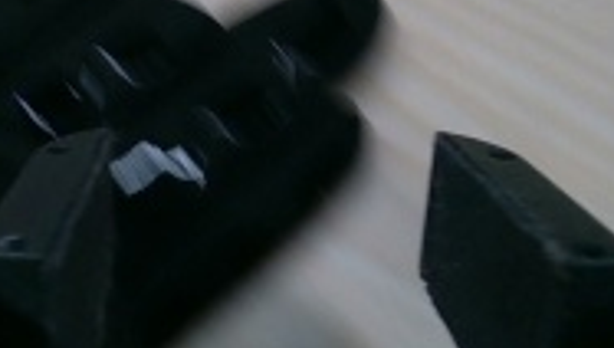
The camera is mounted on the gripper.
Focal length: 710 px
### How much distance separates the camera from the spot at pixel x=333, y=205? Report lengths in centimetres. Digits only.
14.8

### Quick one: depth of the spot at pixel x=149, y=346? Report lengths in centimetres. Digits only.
12.7

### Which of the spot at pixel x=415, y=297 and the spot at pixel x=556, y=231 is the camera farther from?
spot at pixel x=415, y=297

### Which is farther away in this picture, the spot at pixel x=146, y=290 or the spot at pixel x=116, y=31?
spot at pixel x=116, y=31

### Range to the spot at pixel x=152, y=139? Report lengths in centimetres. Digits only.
14.0

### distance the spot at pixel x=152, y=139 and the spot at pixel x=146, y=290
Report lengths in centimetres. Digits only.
3.0

